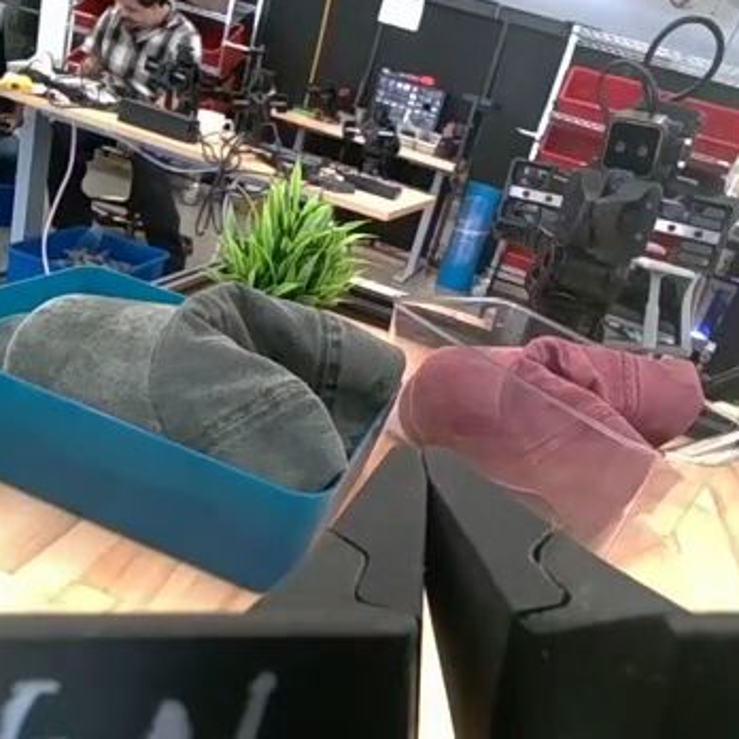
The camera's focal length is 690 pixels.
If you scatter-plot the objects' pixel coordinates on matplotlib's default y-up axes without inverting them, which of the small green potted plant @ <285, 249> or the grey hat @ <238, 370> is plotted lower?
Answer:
The small green potted plant.
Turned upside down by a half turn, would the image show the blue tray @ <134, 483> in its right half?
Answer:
Yes.
